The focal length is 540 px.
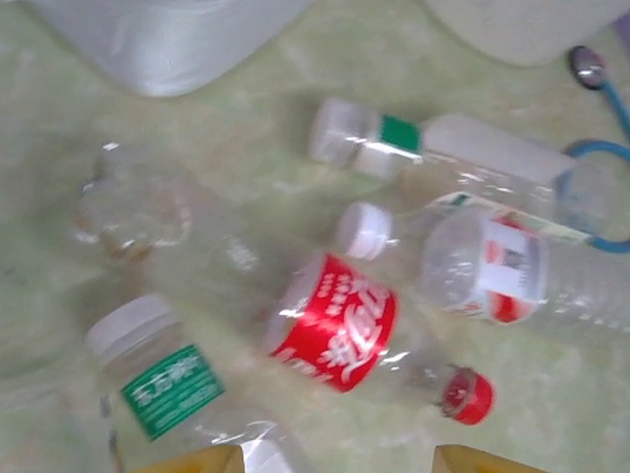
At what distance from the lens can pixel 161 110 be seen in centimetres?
32.3

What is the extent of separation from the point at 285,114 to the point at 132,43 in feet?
0.354

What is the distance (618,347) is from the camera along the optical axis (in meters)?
0.420

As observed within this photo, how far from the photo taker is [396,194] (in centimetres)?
37.0

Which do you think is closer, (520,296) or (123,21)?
(123,21)

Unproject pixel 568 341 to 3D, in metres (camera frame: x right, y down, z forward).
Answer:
(0.190, 0.079, 0.393)

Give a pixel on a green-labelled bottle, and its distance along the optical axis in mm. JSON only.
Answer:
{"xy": [174, 387], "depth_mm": 233}

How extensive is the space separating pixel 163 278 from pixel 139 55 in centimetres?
11.7

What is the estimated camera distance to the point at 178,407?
0.757 feet

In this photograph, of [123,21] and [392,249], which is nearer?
[123,21]

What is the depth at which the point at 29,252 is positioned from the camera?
26.7cm

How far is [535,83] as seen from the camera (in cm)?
48.5

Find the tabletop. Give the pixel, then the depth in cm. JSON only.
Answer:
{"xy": [14, 256], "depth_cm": 26.4}

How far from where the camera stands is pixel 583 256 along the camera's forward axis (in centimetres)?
34.8

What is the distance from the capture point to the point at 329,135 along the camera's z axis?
31.9 centimetres

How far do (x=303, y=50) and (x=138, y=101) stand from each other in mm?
125

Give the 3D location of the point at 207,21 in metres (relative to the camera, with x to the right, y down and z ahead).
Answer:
(-0.053, -0.105, 0.272)

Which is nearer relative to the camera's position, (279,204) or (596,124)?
(279,204)

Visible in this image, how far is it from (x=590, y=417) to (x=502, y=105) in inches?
10.16
